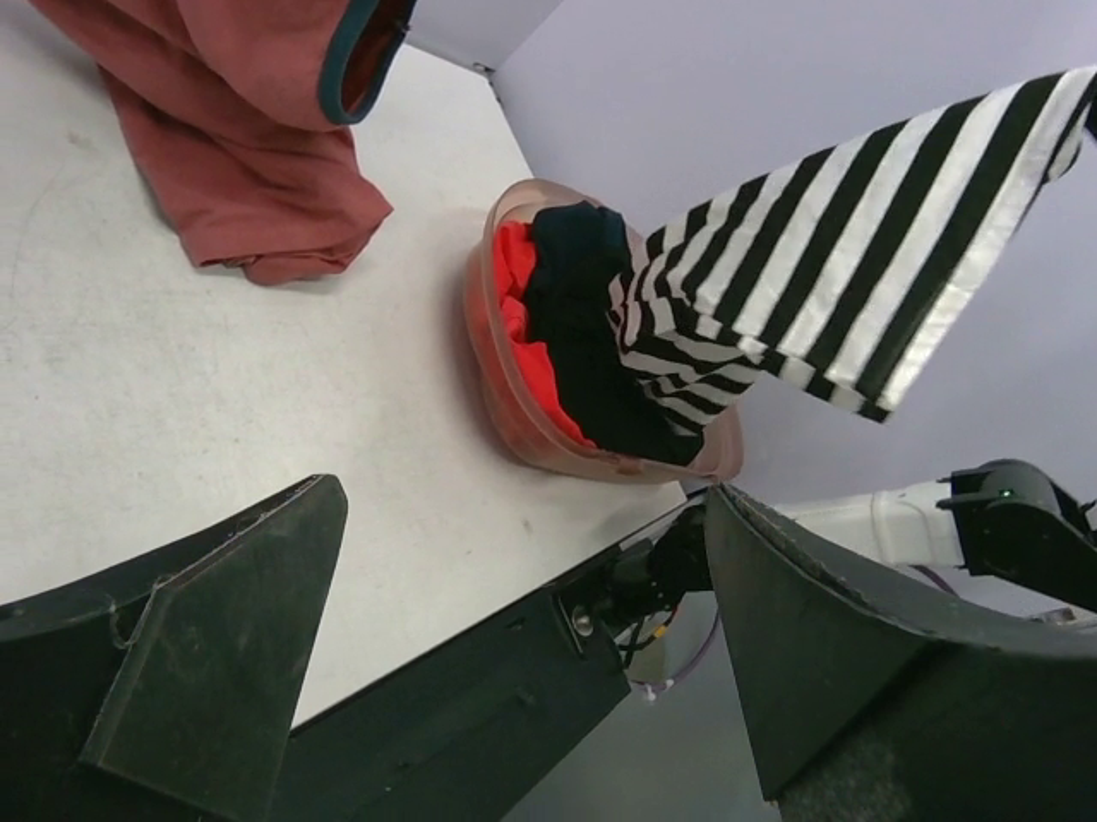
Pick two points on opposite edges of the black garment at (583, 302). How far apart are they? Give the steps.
Real size ≈ 28.5 cm
Endpoints: (550, 209), (640, 456)
Size in the image = √((640 − 550)² + (456 − 209)²) = 263 px
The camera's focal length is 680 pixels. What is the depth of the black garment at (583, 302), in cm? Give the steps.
Distance = focal length × real size / size in the image = 680 × 28.5 / 263 = 73.7 cm
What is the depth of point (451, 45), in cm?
96.4
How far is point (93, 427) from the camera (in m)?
0.410
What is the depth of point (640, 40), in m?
0.928
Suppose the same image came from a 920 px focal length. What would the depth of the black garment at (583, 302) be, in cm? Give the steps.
Distance = focal length × real size / size in the image = 920 × 28.5 / 263 = 99.7 cm
